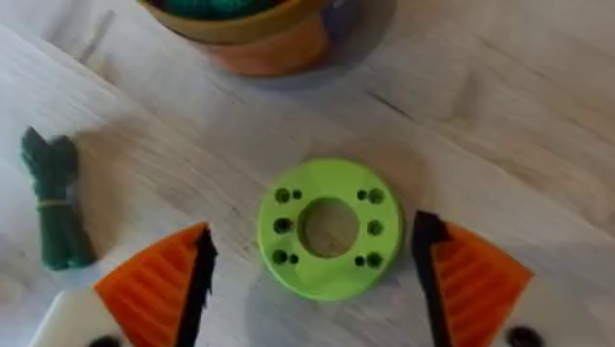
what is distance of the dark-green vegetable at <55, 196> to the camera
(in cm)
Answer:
33.7 centimetres
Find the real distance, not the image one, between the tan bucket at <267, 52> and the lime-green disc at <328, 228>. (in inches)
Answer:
4.6 inches
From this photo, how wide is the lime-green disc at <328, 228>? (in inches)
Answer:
3.5 inches
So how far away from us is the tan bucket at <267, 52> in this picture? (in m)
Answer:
0.286 metres
